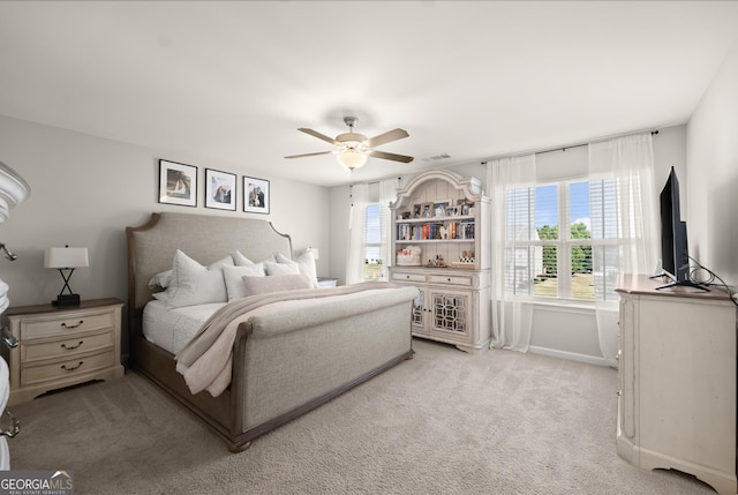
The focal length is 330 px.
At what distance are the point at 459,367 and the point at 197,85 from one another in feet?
11.5

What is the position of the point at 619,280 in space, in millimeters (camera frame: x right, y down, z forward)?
(1875, 250, 2479)

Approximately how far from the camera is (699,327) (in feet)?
6.03

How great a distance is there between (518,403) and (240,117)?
3471mm

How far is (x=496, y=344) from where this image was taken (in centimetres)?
422

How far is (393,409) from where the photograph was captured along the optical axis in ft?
8.61

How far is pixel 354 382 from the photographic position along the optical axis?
9.70ft

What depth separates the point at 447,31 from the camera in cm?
187

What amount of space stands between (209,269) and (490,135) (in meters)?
3.43

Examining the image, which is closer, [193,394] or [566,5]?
[566,5]

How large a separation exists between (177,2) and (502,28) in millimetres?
1709

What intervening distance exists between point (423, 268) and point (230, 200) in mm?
2883

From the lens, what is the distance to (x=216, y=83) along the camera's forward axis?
7.95 ft

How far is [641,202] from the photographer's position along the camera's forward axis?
10.9 feet

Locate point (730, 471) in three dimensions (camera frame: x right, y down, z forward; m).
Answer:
(1.92, 1.19, 1.76)

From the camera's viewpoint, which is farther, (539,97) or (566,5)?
(539,97)

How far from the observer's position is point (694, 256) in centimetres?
287

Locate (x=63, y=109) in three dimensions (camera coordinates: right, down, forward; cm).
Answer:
(-263, -119, 286)

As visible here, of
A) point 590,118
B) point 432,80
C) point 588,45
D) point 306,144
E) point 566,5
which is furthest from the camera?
point 306,144

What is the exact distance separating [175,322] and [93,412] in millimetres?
830

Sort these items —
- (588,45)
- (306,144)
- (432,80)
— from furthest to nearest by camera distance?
1. (306,144)
2. (432,80)
3. (588,45)

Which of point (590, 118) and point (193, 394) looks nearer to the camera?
point (193, 394)

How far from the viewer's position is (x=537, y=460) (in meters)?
2.02
